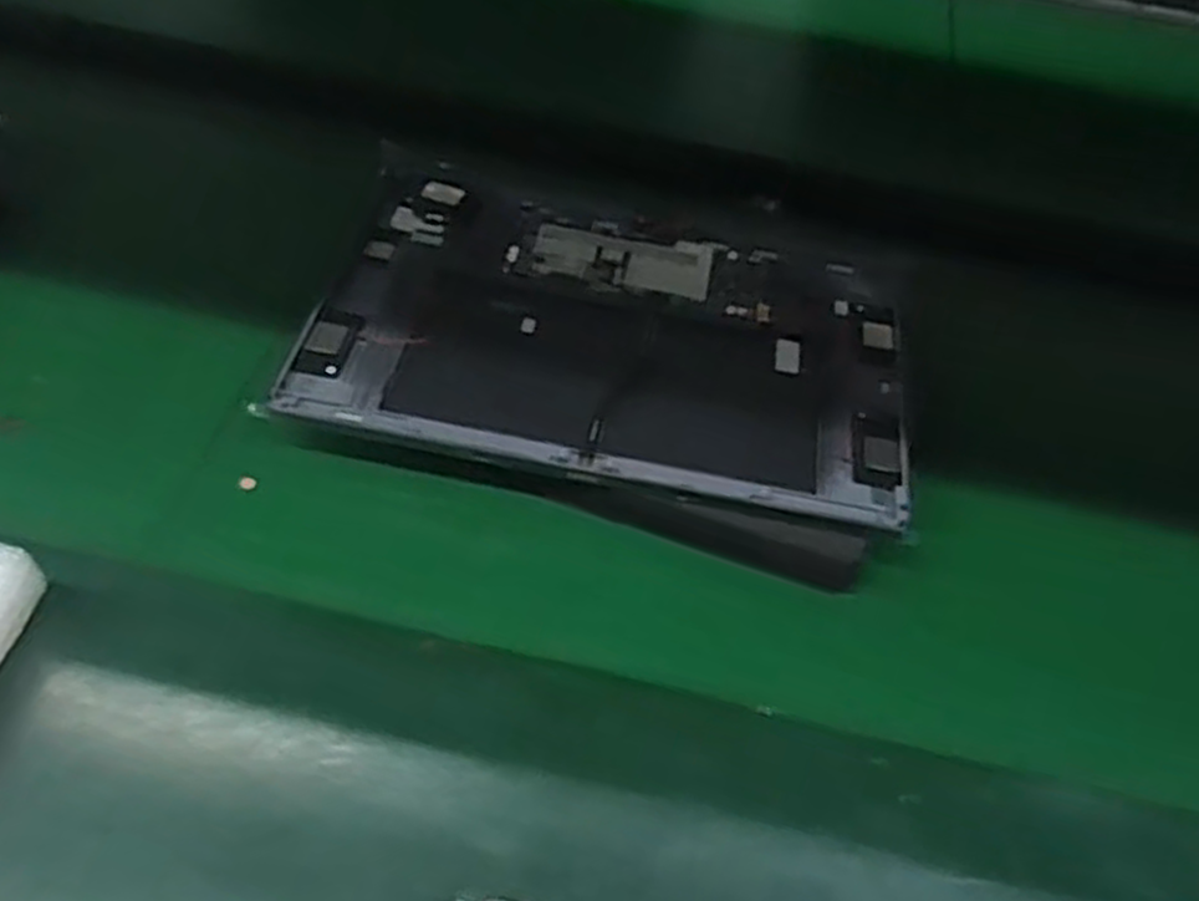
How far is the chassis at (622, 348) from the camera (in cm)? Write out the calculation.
Edges: (302, 326), (913, 501)
Real size ≈ 27.6 cm
Size in the image = sqrt((913 - 302)^2 + (501 - 326)^2) = 636 px
Focal length ≈ 980 px
Distance from the camera = focal length * real size / size in the image = 980 * 27.6 / 636 = 42.5 cm
